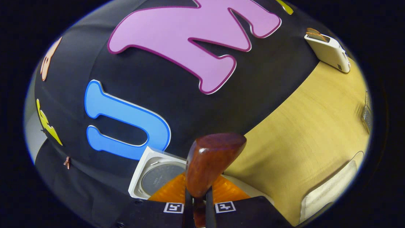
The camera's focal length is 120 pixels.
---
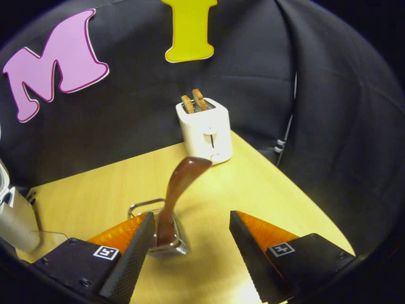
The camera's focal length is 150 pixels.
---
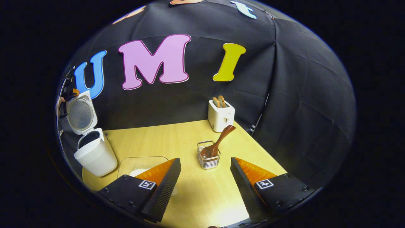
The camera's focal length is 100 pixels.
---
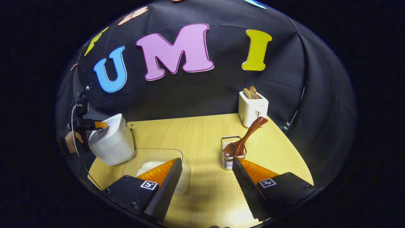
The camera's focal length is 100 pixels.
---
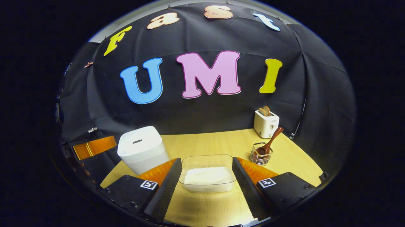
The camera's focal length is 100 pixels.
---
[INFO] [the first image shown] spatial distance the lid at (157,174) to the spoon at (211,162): 31cm.
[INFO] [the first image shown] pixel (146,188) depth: 26cm.
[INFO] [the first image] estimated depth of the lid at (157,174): 28cm.
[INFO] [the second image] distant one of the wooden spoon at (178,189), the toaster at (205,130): The toaster.
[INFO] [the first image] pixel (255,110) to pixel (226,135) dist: 36cm.
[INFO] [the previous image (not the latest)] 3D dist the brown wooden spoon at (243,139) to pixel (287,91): 55cm.
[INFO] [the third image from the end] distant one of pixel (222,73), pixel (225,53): Pixel (222,73).
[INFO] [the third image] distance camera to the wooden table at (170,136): 58cm.
